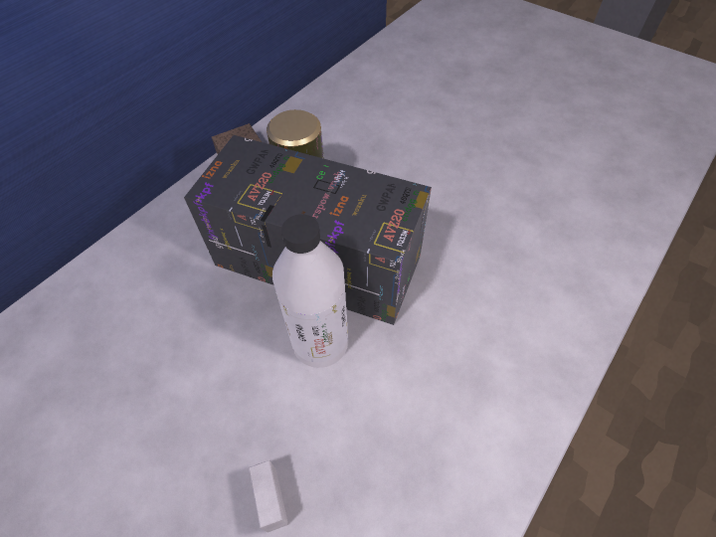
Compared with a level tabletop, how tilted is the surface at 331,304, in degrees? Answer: 90 deg
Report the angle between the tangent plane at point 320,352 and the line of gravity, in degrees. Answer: 0 deg
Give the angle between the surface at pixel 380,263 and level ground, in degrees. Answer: 90 deg
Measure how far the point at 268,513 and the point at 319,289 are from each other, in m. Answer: 0.198 meters
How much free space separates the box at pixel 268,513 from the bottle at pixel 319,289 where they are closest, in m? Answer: 0.111 meters
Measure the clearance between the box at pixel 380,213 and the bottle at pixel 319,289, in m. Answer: 0.017 meters
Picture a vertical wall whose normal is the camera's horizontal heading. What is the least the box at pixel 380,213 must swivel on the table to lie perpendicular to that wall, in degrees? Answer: 68 deg
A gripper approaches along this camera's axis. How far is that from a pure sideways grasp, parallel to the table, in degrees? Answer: 56 deg
